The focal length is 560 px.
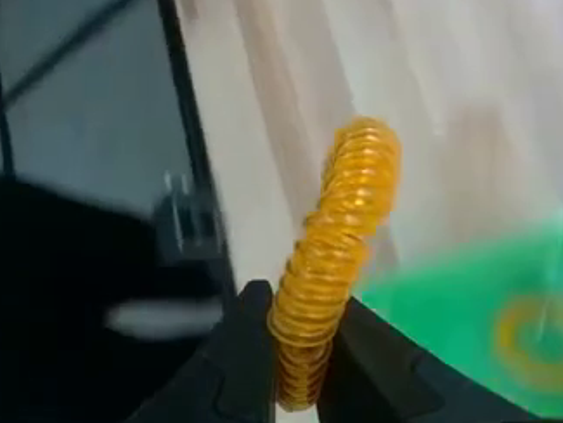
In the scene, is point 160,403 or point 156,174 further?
point 156,174

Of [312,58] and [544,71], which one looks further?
[312,58]

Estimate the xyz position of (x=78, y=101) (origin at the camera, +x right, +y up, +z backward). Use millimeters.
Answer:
(-727, 393, -1976)

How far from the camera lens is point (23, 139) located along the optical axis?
2.18 meters

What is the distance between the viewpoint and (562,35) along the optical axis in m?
0.33

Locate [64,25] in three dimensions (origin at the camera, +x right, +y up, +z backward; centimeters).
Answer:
(-80.7, 69.3, -204.9)

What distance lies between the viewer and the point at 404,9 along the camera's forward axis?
0.39 metres

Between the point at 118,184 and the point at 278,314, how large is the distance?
1.82 m

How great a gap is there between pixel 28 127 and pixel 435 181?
212.5 centimetres

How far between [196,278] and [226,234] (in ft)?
0.18

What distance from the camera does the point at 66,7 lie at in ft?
6.72

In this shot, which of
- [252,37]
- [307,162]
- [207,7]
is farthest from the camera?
[207,7]

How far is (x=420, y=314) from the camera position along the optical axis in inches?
14.49

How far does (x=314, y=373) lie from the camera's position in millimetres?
88

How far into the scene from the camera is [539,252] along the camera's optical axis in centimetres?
32.4

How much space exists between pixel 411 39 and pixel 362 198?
1.027 ft

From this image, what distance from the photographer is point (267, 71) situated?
453mm

